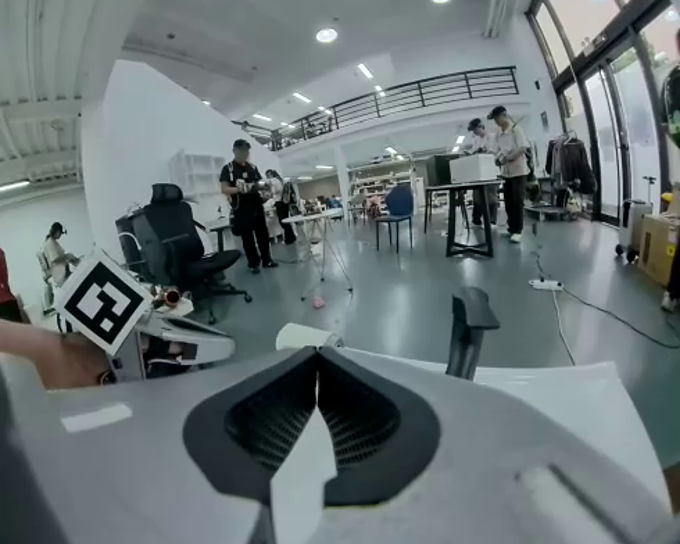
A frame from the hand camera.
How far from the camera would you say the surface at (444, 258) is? 6.7 feet
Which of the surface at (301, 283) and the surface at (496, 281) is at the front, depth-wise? the surface at (496, 281)
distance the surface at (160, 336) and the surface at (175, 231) 6.1 feet
